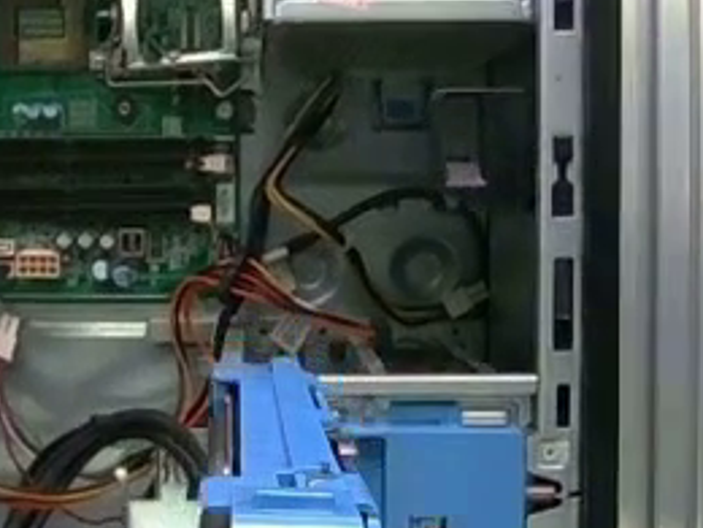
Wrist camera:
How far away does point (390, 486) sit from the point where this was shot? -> That's 31.3 cm.
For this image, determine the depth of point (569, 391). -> That's 32.1 cm.
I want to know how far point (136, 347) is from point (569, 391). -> 21.3 cm
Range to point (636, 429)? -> Somewhere near 49.8 cm.
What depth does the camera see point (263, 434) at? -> Around 19.5 cm.
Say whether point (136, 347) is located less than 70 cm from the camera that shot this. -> yes
